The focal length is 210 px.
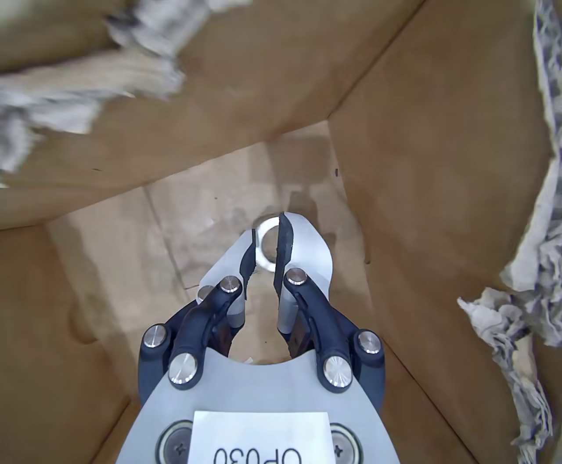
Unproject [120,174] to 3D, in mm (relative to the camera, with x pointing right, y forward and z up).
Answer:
(-102, 142, 34)

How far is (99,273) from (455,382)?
0.301m

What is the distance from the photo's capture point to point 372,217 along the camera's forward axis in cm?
16.2

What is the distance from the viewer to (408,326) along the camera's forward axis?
15.0 cm

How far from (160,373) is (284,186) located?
15.9 centimetres

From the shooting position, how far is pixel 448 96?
0.071 m

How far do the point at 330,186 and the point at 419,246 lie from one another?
9.6 centimetres

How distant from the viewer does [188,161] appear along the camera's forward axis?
0.167 m

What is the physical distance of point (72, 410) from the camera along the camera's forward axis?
0.539 feet

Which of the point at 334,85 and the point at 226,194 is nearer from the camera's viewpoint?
the point at 334,85

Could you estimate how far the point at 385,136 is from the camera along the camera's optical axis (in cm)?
11.6

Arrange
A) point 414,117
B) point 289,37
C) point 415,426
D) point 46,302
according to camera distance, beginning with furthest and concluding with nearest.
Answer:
1. point 46,302
2. point 415,426
3. point 414,117
4. point 289,37

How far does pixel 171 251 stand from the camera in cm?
20.1

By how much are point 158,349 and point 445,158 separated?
130 millimetres

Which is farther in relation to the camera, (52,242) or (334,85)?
(52,242)

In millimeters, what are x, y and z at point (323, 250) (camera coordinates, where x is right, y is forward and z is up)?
(26, 103, -13)

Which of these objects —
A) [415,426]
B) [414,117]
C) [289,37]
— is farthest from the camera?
[415,426]

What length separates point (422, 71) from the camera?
78mm

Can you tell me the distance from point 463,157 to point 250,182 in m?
0.151

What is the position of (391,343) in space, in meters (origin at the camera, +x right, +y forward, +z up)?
(0.114, 0.186, -0.112)

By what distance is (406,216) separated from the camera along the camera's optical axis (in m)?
0.119

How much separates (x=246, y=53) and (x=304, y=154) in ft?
0.420
